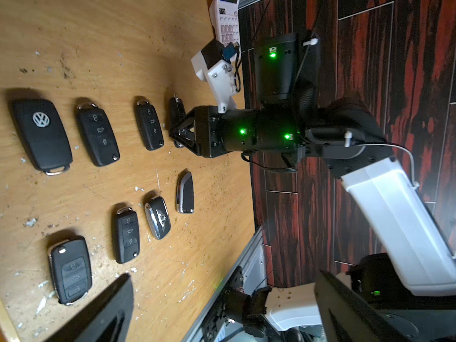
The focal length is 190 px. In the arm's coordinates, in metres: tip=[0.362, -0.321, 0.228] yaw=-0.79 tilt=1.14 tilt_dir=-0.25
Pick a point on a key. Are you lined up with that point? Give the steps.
Key: at (176, 108)
Spot straight below the gripper: (37, 228)
Gap right in the picture ≈ 0.180 m
Gap up in the picture ≈ 0.164 m
Picture right, in the arm's axes = (cos(yaw), sin(yaw)) = (cos(-0.79), sin(-0.79)) = (0.704, -0.710)
Picture up, in the arm's axes = (-sin(yaw), cos(yaw)) = (0.710, 0.704)
Move = gap right × picture right + gap up × picture up = 0.180 × (0.704, -0.710) + 0.164 × (0.710, 0.704) = (0.243, -0.012) m
New position = tip + move = (0.362, -0.321) + (0.243, -0.012) = (0.605, -0.333) m
Distance to move = √(0.243² + (-0.012)²) = 0.243 m
Lined up (within 0.02 m)? 0.243 ≥ 0.02, so no
